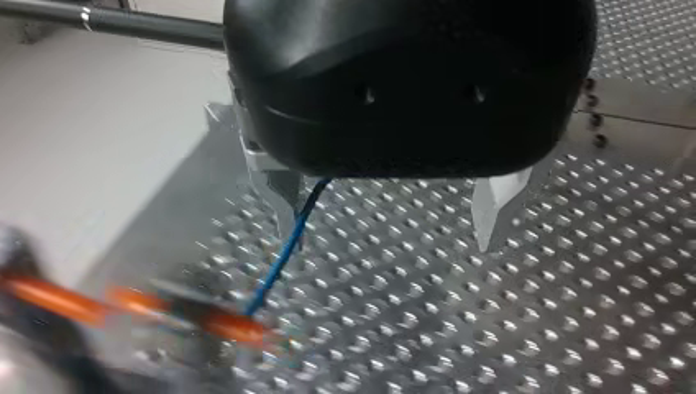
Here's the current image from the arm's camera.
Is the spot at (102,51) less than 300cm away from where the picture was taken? Yes
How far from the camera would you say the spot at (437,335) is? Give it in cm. 25.0
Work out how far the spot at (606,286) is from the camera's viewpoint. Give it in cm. 27.7
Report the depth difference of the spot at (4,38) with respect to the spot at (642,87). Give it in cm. 148.6
